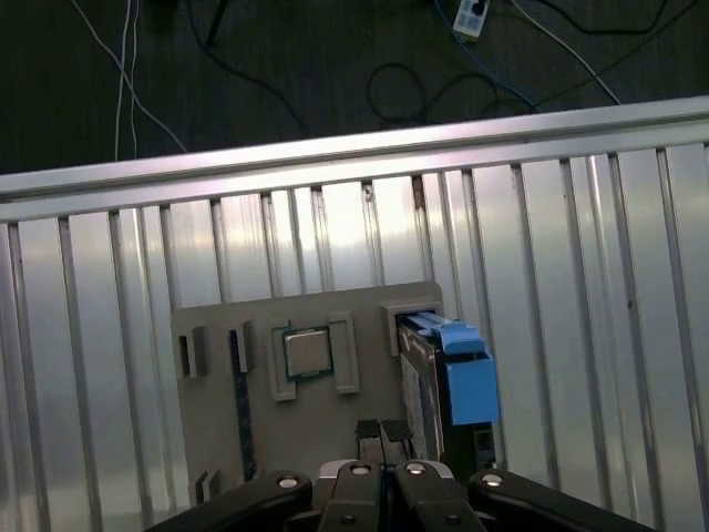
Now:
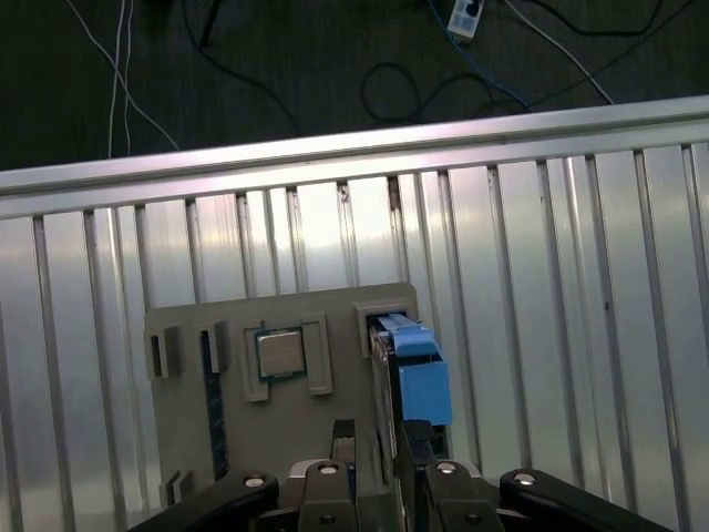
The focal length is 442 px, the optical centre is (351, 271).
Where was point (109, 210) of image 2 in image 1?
[134, 210]
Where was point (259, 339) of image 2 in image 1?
[287, 339]
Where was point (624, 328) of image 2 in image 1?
[647, 325]
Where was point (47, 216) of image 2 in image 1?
[72, 217]
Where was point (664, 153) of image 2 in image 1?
[686, 151]
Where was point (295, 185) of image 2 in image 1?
[319, 185]
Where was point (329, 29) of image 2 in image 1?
[335, 29]
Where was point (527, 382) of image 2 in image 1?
[552, 380]
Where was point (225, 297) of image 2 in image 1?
[251, 297]
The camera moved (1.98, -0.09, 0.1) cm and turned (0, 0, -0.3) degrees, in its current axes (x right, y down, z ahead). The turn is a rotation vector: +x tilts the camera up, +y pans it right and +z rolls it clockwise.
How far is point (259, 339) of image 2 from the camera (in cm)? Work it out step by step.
Same point in image 1: (287, 339)
Lens distortion: small
Without the rotation = (287, 339) rotated by (0, 0, 0.3) degrees = (287, 339)
Shift in x = 287 - 259 = 28 px
Pixels from centre = 287 - 351 = -64 px
Depth = (focal length * move right - pixels from centre * move ahead) / shift = (442 * 1.98 - (-64) * 0.1) / 28 = (875.16 - (-6.4)) / 28 = 881.56 / 28 = 31.5 cm
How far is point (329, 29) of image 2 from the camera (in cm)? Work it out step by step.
Same point in image 1: (335, 29)
Lens distortion: small
Without the rotation = (335, 29) rotated by (0, 0, 0.3) degrees = (336, 29)
Shift in x = 336 - 329 = 7 px, too small to triangulate
Depth: about 118.8 cm
